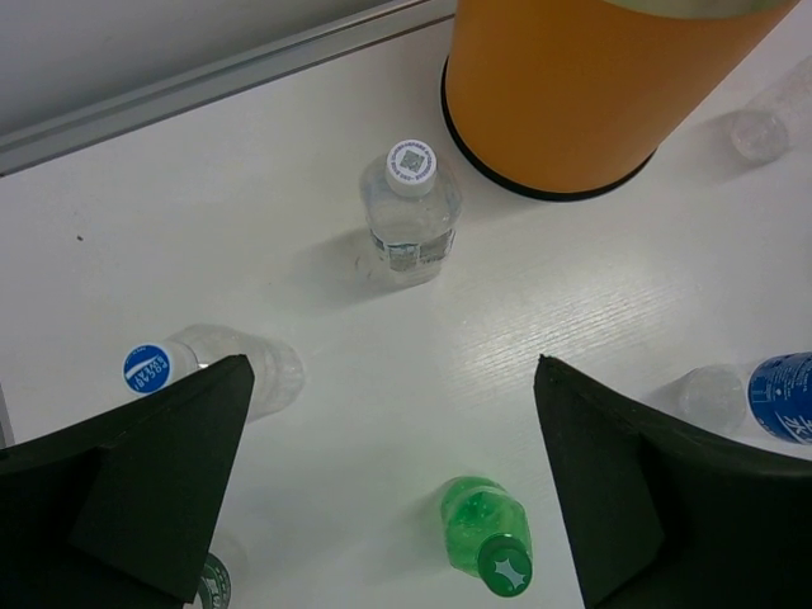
In the camera view, which horizontal direction from the gripper is the blue label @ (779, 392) in? right
Along the image's horizontal axis, which side of the jaws does the green bottle fall on? right
Looking at this image, if the gripper moves 20 centimetres forward, will the fingertips travel beyond the blue label? True or false? true
